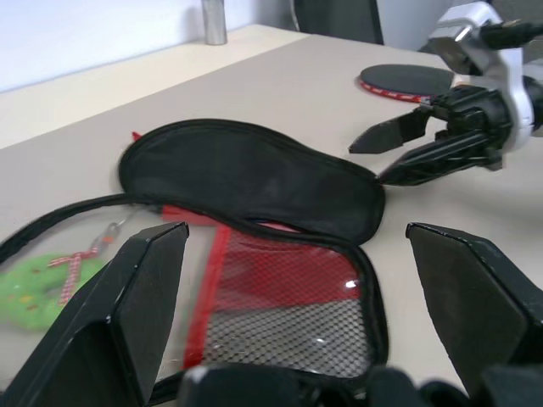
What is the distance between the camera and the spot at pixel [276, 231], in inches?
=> 10.8 in
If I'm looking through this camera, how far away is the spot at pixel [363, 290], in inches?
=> 9.1 in
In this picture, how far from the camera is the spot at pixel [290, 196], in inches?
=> 12.4 in
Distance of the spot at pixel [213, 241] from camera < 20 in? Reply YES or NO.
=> YES
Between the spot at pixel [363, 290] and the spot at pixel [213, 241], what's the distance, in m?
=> 0.122 m
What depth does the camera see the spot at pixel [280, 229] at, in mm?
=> 278 mm
